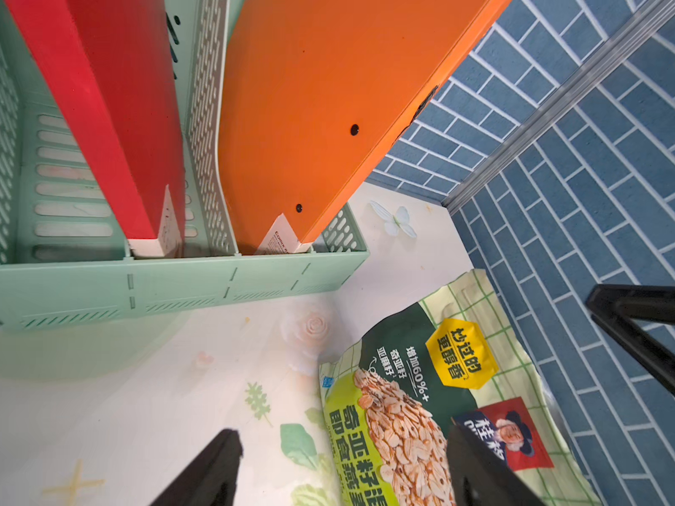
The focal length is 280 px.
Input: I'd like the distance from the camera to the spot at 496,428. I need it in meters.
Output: 0.180 m
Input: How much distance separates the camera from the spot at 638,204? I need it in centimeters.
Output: 46.3 cm
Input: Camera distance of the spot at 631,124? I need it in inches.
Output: 19.0 in
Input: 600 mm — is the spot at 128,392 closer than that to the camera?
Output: yes
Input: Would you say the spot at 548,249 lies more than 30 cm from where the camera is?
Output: yes
